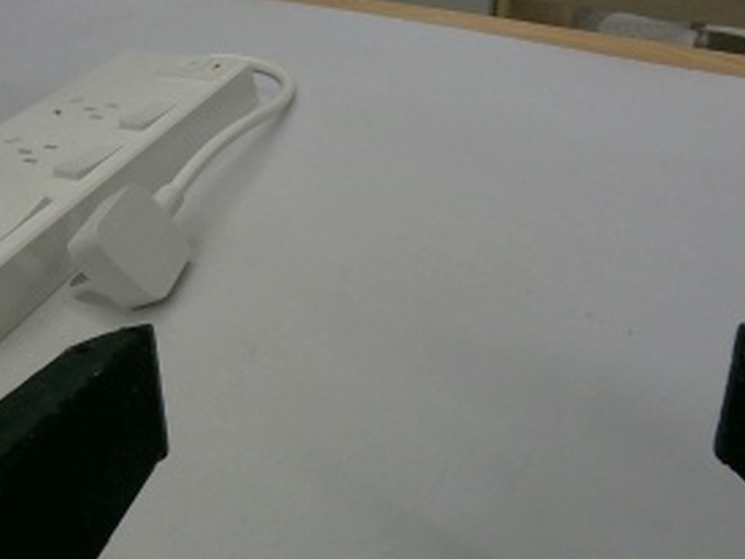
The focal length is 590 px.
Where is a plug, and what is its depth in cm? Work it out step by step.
Location: (130, 244)
Endpoints: (87, 219), (169, 290)
Apparent size = sqrt((169 - 87)**2 + (290 - 219)**2) = 108 px
True size ~ 3.6 cm
Distance from the camera = focal length * true size / apparent size = 590 * 3.6 / 108 = 19.7 cm
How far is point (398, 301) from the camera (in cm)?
21.3
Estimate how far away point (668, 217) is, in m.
0.243
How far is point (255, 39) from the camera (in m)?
0.421
